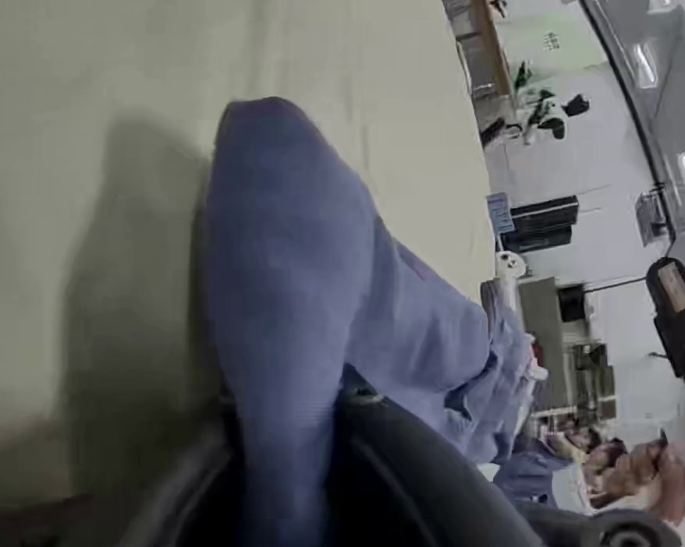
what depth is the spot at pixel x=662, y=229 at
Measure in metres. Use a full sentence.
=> In camera coordinates, the spot at pixel x=662, y=229 has a depth of 4.62 m.
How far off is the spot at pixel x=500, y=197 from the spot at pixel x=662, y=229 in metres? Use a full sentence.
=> Measured in 3D, the distance from the spot at pixel x=662, y=229 to the spot at pixel x=500, y=197 is 5.08 m.
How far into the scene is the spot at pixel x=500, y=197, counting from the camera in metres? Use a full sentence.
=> In this image, the depth of the spot at pixel x=500, y=197 is roughly 1.01 m.
